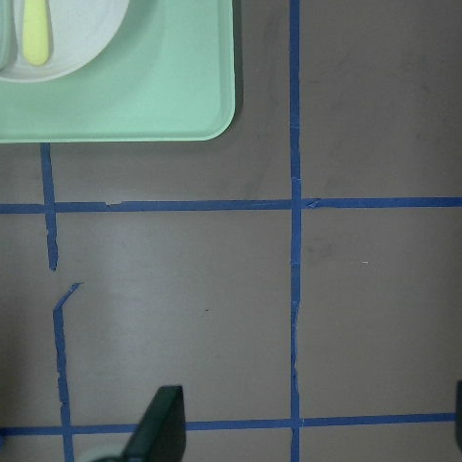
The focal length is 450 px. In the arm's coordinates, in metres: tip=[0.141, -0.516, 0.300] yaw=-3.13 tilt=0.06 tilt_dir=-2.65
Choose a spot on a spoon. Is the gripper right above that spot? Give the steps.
Spoon: pixel (33, 57)
Where the gripper would land: (282, 267)
Error right in the image ~ -0.228 m
Error up in the image ~ 0.205 m
Image right, in the arm's axes = (cos(yaw), sin(yaw)) = (cos(-3.13), sin(-3.13)) = (-1.000, -0.012)
Image up, in the arm's axes = (-sin(yaw), cos(yaw)) = (0.012, -1.000)
Move = error right * image right + error up * image up = -0.228 * (-1.000, -0.012) + 0.205 * (0.012, -1.000) = (0.230, -0.202) m
New position = tip + move = (0.141, -0.516) + (0.230, -0.202) = (0.371, -0.718) m
Length of the move = sqrt(0.230**2 + (-0.202)**2) = 0.306 m
Lined up (within 0.02 m)? 0.306 >= 0.02, so no
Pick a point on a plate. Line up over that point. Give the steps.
Plate: pixel (84, 24)
Where the gripper would land: (282, 267)
Error right in the image ~ -0.179 m
Error up in the image ~ 0.234 m
Image right, in the arm's axes = (cos(yaw), sin(yaw)) = (cos(-3.13), sin(-3.13)) = (-1.000, -0.012)
Image up, in the arm's axes = (-sin(yaw), cos(yaw)) = (0.012, -1.000)
Move = error right * image right + error up * image up = -0.179 * (-1.000, -0.012) + 0.234 * (0.012, -1.000) = (0.182, -0.232) m
New position = tip + move = (0.141, -0.516) + (0.182, -0.232) = (0.323, -0.748) m
Length of the move = sqrt(0.182**2 + (-0.232)**2) = 0.295 m
Lined up already (within 0.02 m)? 0.295 >= 0.02, so no
